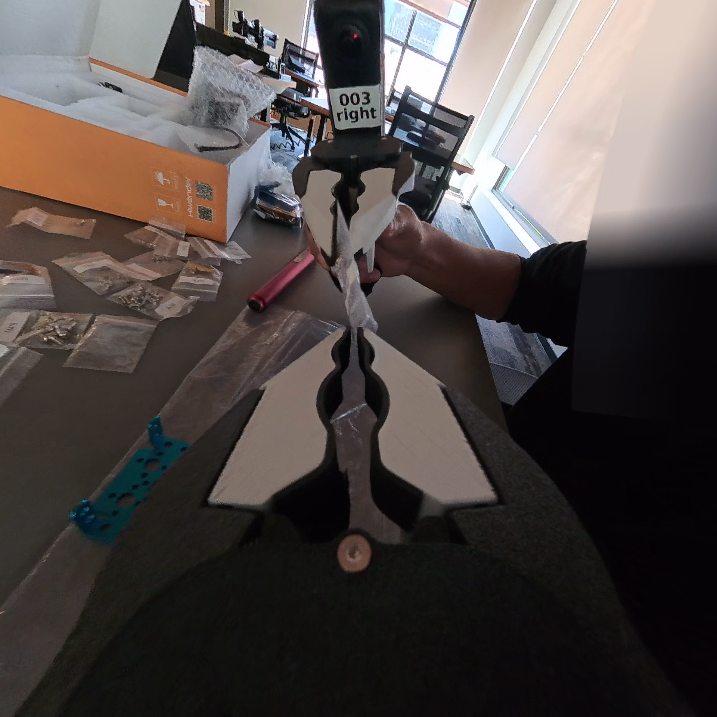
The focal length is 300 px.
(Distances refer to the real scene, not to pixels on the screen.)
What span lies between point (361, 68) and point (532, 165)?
13.873ft

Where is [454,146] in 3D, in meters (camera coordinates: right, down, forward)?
(0.600, -1.329, 1.884)

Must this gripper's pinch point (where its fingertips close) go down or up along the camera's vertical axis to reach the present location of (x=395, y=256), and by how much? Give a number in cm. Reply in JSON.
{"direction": "up", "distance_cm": 10.2}

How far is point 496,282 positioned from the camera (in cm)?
41.2

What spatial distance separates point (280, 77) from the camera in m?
2.150

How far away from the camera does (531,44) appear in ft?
13.611

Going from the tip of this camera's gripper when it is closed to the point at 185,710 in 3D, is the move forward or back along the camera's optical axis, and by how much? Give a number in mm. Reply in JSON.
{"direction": "back", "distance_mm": 116}

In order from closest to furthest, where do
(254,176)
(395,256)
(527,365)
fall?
1. (395,256)
2. (254,176)
3. (527,365)

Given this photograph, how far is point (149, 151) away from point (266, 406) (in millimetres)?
358

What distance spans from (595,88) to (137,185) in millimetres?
4070

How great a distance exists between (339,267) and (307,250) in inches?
10.34

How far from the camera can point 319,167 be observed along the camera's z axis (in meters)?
0.228

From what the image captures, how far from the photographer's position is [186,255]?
1.073ft

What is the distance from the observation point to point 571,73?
3.154 m

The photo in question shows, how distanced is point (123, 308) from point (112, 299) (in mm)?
11

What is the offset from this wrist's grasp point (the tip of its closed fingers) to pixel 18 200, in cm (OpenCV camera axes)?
(-35.0, -14.8, 15.7)

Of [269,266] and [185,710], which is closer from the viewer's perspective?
[185,710]

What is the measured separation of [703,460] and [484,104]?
243.02 inches

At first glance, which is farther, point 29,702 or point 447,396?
point 447,396

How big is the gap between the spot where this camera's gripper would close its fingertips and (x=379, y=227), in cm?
7.5

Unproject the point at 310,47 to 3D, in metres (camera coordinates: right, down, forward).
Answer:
(-0.700, -4.493, 4.352)

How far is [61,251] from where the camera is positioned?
0.909 feet

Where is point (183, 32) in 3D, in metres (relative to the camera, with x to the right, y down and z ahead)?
(-0.874, -1.633, 1.506)

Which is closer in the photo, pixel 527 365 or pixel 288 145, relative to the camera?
pixel 527 365

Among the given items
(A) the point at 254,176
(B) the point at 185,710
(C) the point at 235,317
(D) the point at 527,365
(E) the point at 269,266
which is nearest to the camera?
(B) the point at 185,710

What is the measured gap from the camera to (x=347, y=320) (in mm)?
345

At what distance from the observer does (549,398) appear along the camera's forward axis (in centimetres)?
33.0
